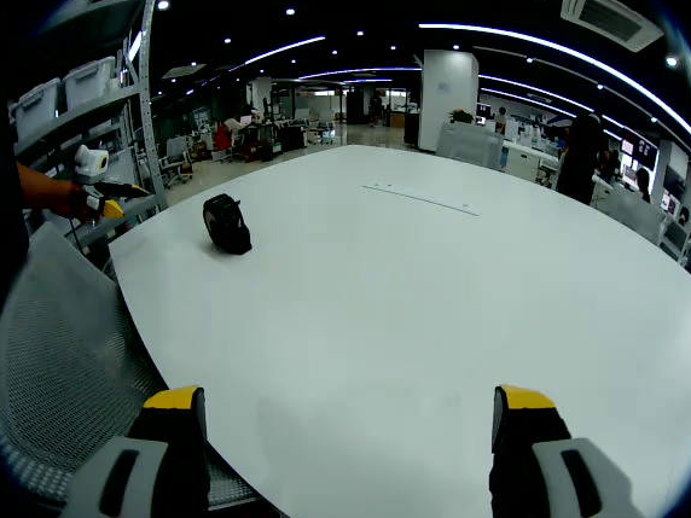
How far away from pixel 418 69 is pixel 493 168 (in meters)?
5.433

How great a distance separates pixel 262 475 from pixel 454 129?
6.314ft

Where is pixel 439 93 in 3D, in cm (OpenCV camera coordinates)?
(209.6, -381.2, 465.1)

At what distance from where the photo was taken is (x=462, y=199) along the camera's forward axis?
577 mm

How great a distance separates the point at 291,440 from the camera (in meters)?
0.159

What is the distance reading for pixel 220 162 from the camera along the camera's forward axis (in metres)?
4.549

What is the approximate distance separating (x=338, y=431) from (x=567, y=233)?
0.656 m

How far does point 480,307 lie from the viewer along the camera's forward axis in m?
0.275

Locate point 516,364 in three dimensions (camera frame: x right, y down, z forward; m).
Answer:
(0.175, 0.106, 0.202)

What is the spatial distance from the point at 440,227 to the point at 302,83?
678.2cm

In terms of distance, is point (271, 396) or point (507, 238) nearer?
point (271, 396)

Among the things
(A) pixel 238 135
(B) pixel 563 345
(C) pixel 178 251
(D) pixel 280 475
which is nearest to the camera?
(D) pixel 280 475

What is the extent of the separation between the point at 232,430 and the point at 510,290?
1.192 ft

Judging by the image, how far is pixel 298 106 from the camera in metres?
5.444

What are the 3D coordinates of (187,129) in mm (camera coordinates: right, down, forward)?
(-3876, -3227, 4816)

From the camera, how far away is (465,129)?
1458mm

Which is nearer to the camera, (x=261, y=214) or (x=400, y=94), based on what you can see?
(x=261, y=214)

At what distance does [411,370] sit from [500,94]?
727.0 centimetres

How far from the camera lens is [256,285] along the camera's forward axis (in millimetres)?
318

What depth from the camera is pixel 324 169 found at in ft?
2.648

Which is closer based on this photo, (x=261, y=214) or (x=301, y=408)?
(x=301, y=408)

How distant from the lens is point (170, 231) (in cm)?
48.0

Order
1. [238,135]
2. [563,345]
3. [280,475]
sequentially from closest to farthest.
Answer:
[280,475]
[563,345]
[238,135]
